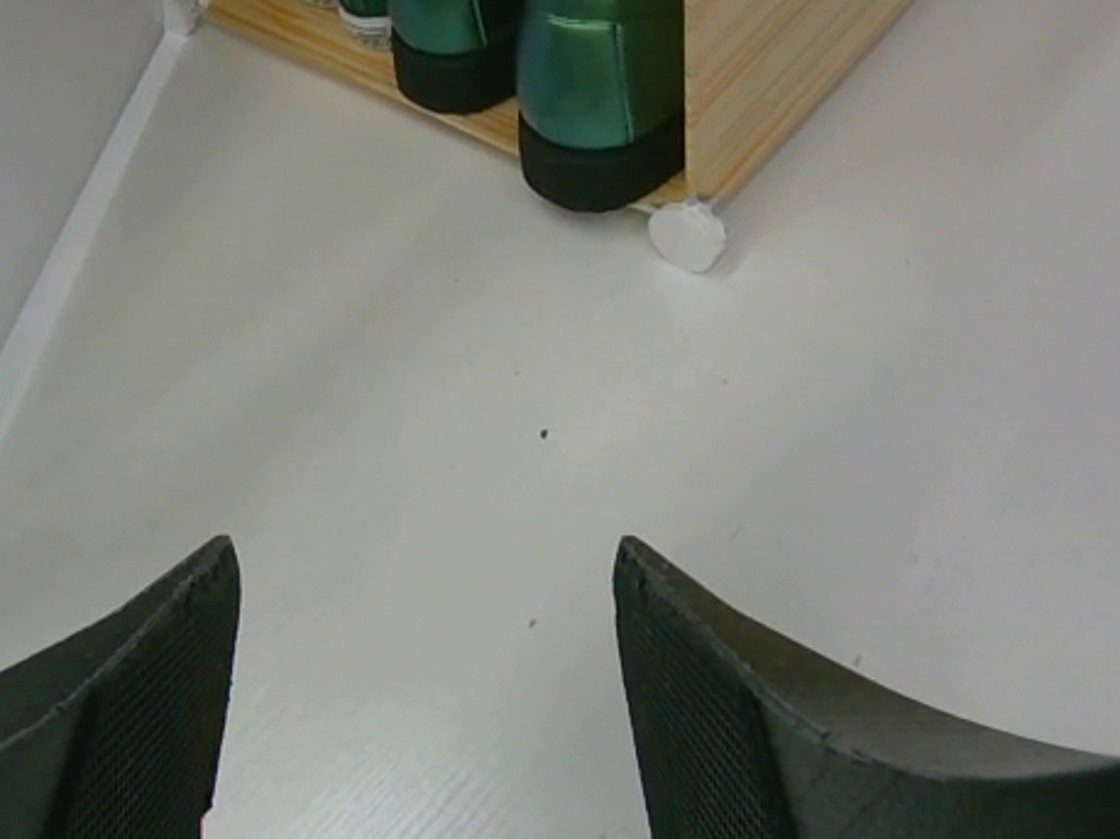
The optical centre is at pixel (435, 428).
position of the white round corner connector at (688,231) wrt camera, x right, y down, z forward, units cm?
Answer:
(11.6, -9.0, 43.7)
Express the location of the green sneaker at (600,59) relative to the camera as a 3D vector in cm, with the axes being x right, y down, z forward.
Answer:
(7.0, -15.7, 40.7)
